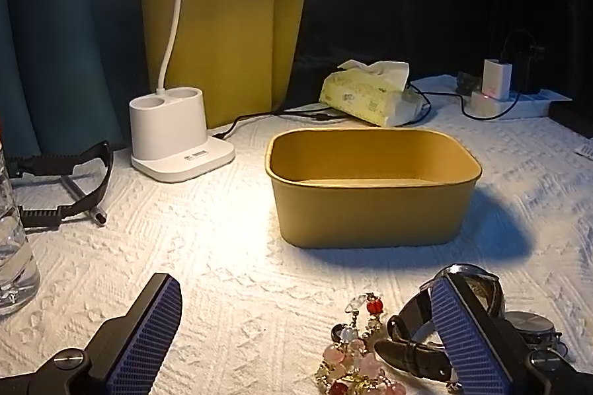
will need to grip the yellow box, how wide is it About 0.145 m.
Estimate the distance between the camera and the yellow box. About 0.273 m.
Quick check: how far is the lamp near column 173, row 148 from the yellow box near column 353, row 199? About 0.241 m.
